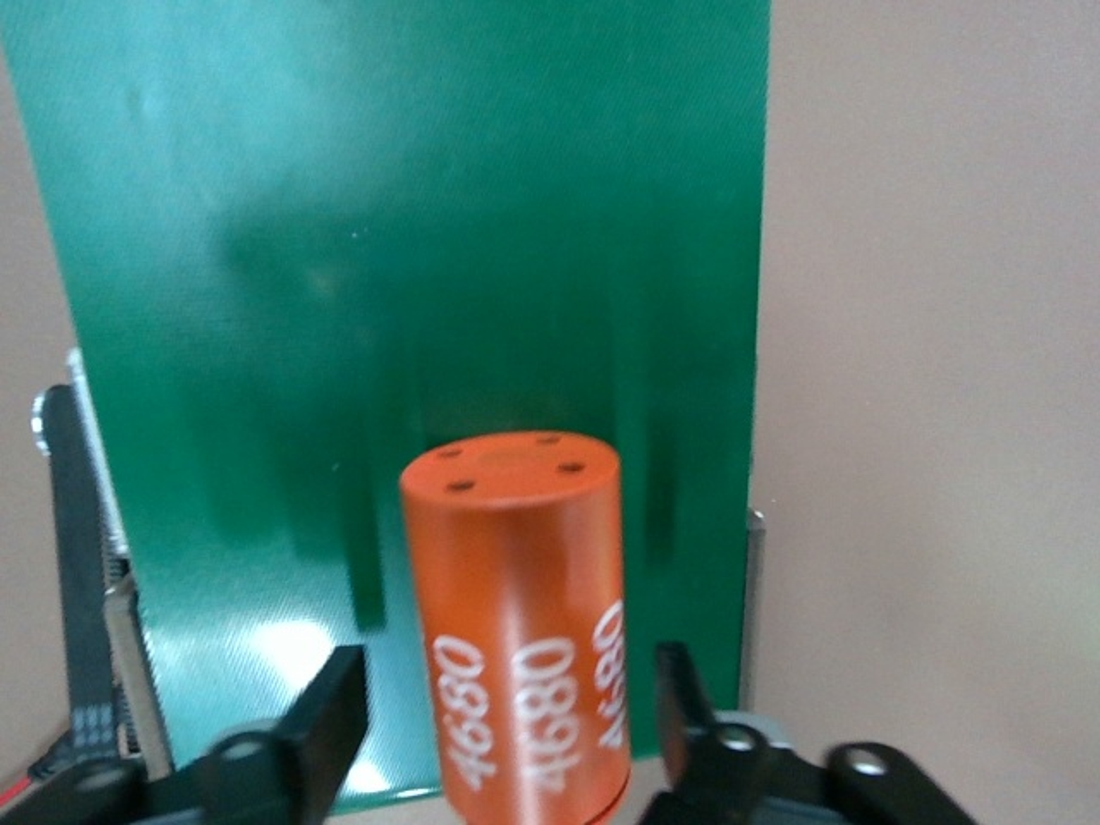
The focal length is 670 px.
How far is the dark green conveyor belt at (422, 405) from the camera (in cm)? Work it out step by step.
Actual size ≈ 14.6 cm
Edge pixels: (95, 405), (751, 405)
Size in the image = 751 - 95 = 656 px
Depth = focal length × actual size / size in the image = 670 × 14.6 / 656 = 14.9 cm
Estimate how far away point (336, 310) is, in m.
0.141
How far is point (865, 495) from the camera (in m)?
0.265
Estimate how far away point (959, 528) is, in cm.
27.8
